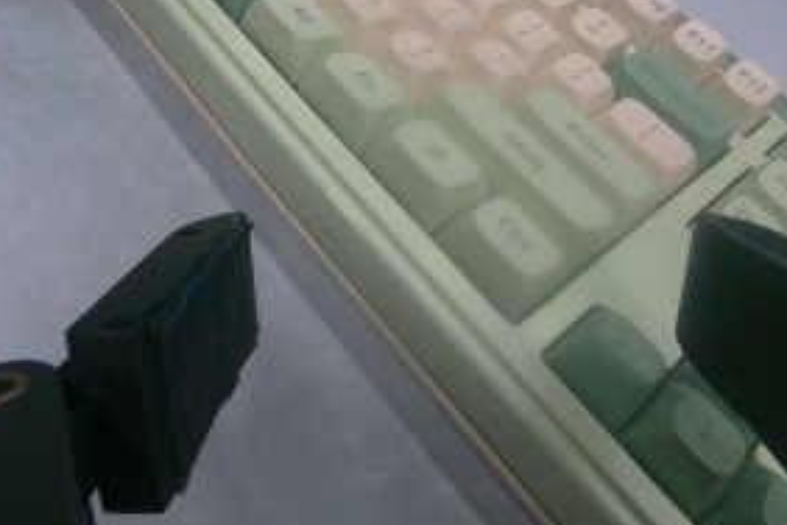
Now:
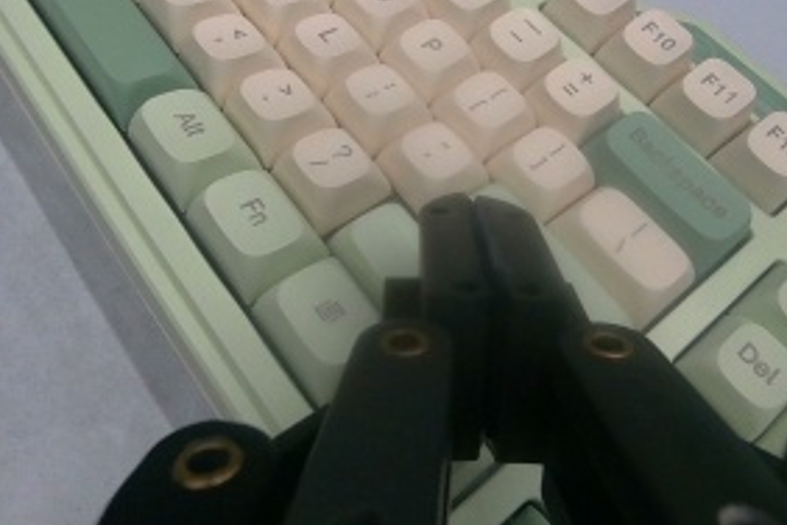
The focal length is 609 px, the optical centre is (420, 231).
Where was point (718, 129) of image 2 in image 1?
[702, 70]
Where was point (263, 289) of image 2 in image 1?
[377, 136]
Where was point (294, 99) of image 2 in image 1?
[382, 8]
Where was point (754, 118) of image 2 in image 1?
[728, 64]
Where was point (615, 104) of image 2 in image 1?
[626, 44]
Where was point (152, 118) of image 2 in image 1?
[273, 5]
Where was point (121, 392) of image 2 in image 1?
hidden
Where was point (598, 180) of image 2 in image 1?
[618, 94]
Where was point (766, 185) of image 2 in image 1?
[739, 110]
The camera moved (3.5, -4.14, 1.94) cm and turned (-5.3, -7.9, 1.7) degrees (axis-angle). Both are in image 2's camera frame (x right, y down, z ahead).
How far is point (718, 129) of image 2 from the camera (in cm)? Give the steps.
Match in image 1: (702, 70)
Lens distortion: small
With the camera's turn undone = (702, 70) rotated by (5.3, 7.9, -1.7) degrees = (816, -18)
Shift in y = -18 - 129 = -147 px
Pixels from centre = -18 - 231 = -249 px
Depth = (focal length * move down - pixels from centre * move ahead) / shift = (609 * (-4.14) - (-249) * 1.94) / (-147) = (-2521.26 - (-483.06)) / (-147) = -2038.2 / (-147) = 13.9 cm
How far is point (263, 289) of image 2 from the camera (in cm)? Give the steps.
Match in image 1: (377, 136)
Lens distortion: small
With the camera's turn undone = (377, 136) rotated by (5.3, 7.9, -1.7) degrees = (457, 77)
Shift in y = 77 - 289 = -212 px
Pixels from centre = 77 - 231 = -154 px
Depth = (focal length * move down - pixels from centre * move ahead) / shift = (609 * (-4.14) - (-154) * 1.94) / (-212) = (-2521.26 - (-298.76)) / (-212) = -2222.5 / (-212) = 10.5 cm
